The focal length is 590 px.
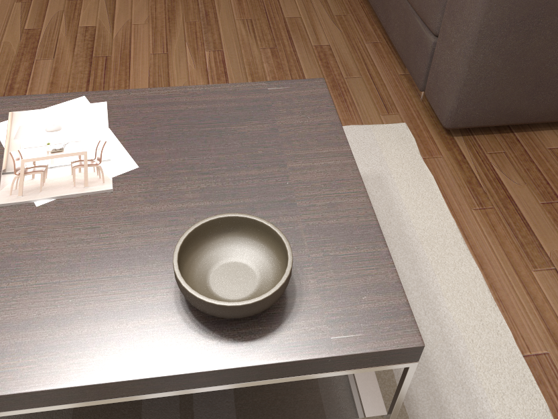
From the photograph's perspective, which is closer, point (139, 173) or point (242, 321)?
point (242, 321)

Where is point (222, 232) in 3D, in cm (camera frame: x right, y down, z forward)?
(-11, 5, 118)

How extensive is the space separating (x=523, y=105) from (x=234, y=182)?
4.73 feet

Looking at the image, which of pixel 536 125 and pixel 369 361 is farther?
pixel 536 125

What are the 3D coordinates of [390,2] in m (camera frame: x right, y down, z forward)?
(0.52, -0.96, 2.75)

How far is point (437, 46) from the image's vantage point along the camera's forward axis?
2.30 m

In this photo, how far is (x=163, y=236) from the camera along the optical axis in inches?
48.0

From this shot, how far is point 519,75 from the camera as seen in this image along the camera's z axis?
85.6 inches

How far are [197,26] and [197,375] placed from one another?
2.27m

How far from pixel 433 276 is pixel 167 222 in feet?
3.21

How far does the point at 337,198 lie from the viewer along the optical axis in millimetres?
1319

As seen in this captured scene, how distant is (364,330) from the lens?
1.08 meters

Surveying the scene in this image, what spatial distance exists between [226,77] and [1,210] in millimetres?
1539

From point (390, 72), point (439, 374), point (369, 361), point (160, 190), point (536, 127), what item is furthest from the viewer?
point (390, 72)

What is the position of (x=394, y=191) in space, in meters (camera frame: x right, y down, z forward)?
(0.41, -0.07, 2.15)

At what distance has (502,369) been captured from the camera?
1.66m

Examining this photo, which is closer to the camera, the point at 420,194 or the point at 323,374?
the point at 323,374

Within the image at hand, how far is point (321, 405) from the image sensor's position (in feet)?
4.22

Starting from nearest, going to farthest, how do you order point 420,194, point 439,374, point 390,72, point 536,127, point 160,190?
point 160,190, point 439,374, point 420,194, point 536,127, point 390,72

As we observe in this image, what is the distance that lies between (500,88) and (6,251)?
70.4 inches

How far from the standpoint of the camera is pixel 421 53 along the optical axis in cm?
245

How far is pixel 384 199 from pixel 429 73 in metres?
0.63

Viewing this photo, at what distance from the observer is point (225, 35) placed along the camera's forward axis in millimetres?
2881
